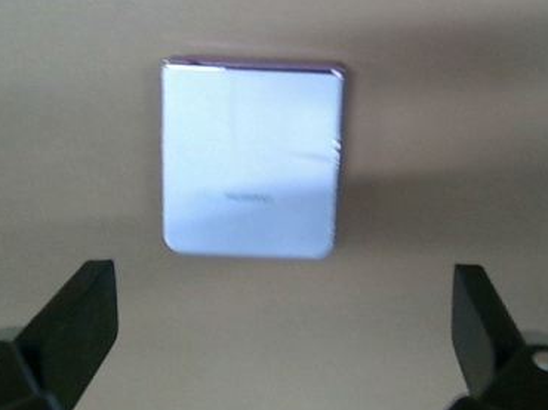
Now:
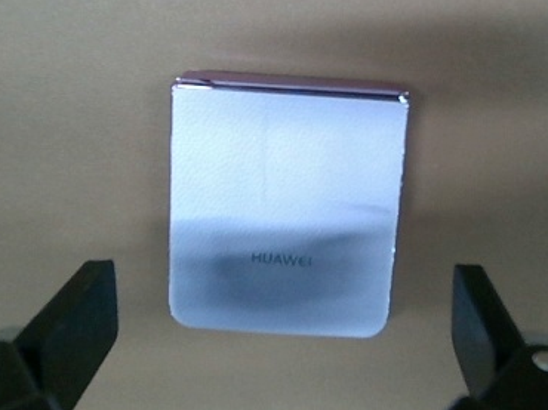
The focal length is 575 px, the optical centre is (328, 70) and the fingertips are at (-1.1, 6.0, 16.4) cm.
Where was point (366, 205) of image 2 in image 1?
[312, 154]
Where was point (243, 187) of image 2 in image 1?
[219, 143]
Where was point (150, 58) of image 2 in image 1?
[144, 46]
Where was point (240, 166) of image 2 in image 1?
[216, 127]
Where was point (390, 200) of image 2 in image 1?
[329, 150]
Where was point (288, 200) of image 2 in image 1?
[254, 153]
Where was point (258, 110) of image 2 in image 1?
[228, 83]
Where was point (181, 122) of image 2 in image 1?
[169, 93]
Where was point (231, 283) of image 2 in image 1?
[212, 218]
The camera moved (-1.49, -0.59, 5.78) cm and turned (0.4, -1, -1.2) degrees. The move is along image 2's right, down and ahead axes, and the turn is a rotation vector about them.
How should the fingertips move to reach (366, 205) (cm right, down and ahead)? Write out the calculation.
In image 1: (312, 154)
Lens distortion: small
With the camera's turn undone = (312, 154) rotated by (-0.4, 1, 1.2) degrees = (320, 158)
Shift in y = 158 − 205 = -47 px
Pixels from centre = 158 − 70 = 88 px
Depth = (focal length × move down − pixels from centre × move ahead) ÷ shift = (575 × (-0.59) − 88 × 5.78) ÷ (-47) = (-339.25 − 508.64) ÷ (-47) = -847.89 ÷ (-47) = 18.0 cm
Right of the camera = (x − centre x) × depth ÷ focal length = (366 − 328) × 18.0 ÷ 575 = 1.2 cm
Down from the camera = (y − centre y) × depth ÷ focal length = (205 − 70) × 18.0 ÷ 575 = 4.2 cm
Offset = (right, down, depth) − fingertips = (1.2, 4.2, 18.0) − (-1.1, 6.0, 16.4) = (2.3, -1.8, 1.6) cm
Between the fingers? no
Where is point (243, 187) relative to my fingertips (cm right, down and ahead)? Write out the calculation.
In image 1: (219, 143)
Lens distortion: small
With the camera's turn undone = (219, 143) rotated by (-0.4, 1, 1.2) degrees = (228, 145)
Shift in y = 145 − 187 = -42 px
Pixels from centre = 145 − 70 = 75 px
Depth = (focal length × move down − pixels from centre × move ahead) ÷ shift = (575 × (-0.59) − 75 × 5.78) ÷ (-42) = (-339.25 − 433.5) ÷ (-42) = -772.75 ÷ (-42) = 18.4 cm
Right of the camera = (x − centre x) × depth ÷ focal length = (243 − 328) × 18.4 ÷ 575 = -2.7 cm
Down from the camera = (y − centre y) × depth ÷ focal length = (187 − 70) × 18.4 ÷ 575 = 3.7 cm
Offset = (right, down, depth) − fingertips = (-2.7, 3.7, 18.4) − (-1.1, 6.0, 16.4) = (-1.6, -2.3, 2.0) cm
Between the fingers? no
